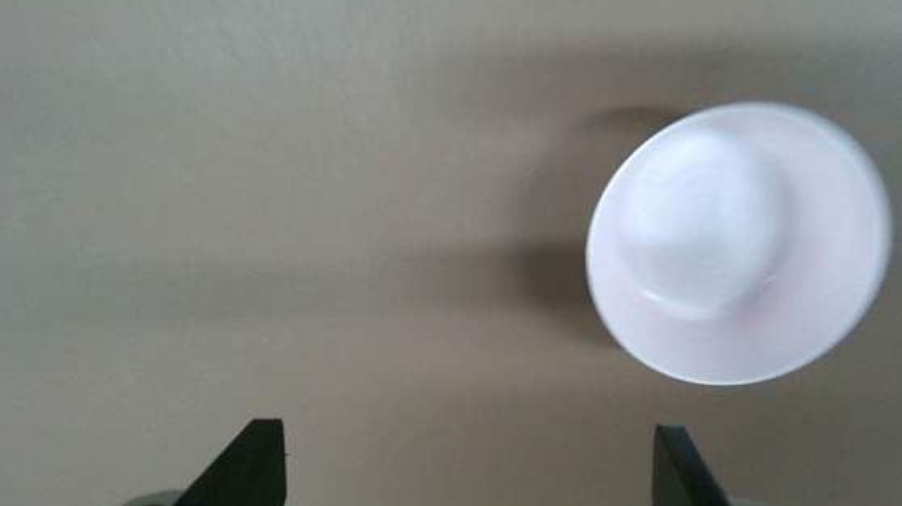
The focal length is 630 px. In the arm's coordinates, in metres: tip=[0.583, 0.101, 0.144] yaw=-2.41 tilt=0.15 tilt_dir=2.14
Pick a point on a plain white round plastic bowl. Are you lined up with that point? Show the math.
Plain white round plastic bowl: pixel (739, 240)
Spot straight below the gripper: (494, 284)
Error right in the image: about 0.115 m
Error up in the image: about 0.022 m
Image right, in the arm's axes = (cos(yaw), sin(yaw)) = (cos(-2.41), sin(-2.41)) = (-0.744, -0.668)
Image up, in the arm's axes = (-sin(yaw), cos(yaw)) = (0.668, -0.744)
Move = error right * image right + error up * image up = 0.115 * (-0.744, -0.668) + 0.022 * (0.668, -0.744) = (-0.071, -0.093) m
New position = tip + move = (0.583, 0.101) + (-0.071, -0.093) = (0.512, 0.008) m
Length of the move = sqrt((-0.071)^2 + (-0.093)^2) = 0.117 m
Lined up (within 0.02 m)? 0.117 >= 0.02, so no
